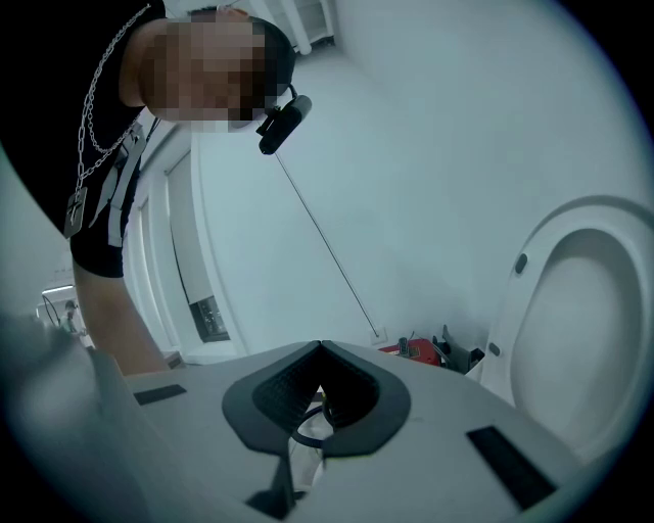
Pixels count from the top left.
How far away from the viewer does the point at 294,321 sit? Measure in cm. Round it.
79cm
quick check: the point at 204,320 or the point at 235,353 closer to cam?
the point at 235,353
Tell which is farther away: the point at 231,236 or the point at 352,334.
the point at 231,236
